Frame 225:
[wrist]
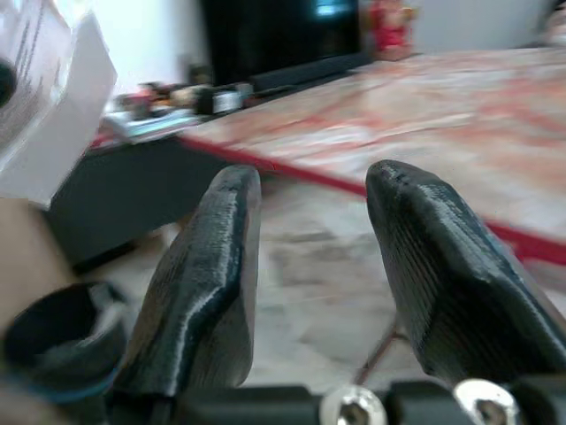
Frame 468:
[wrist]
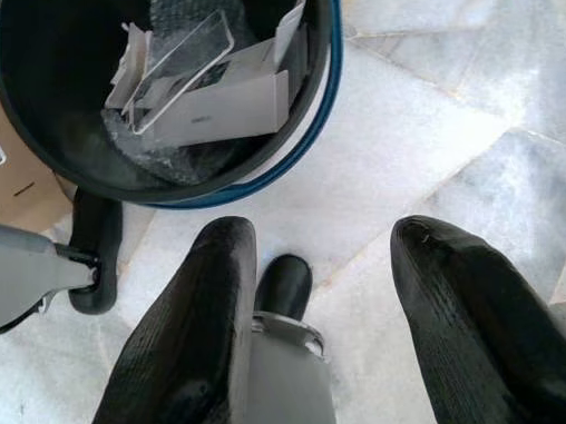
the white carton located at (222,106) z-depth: 43.9 cm.
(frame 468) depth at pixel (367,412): 65.2 cm.
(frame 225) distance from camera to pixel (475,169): 32.8 cm.
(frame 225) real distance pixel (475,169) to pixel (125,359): 34.5 cm.
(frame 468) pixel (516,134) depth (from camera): 62.8 cm.
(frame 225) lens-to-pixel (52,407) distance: 84.8 cm.
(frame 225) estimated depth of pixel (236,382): 7.1 cm.
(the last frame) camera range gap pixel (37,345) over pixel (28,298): 20.9 cm.
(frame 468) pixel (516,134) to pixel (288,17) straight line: 41.0 cm.
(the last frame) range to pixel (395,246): 10.3 cm.
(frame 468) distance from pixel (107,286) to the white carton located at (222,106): 31.5 cm.
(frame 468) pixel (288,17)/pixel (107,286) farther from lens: Pixel (107,286).
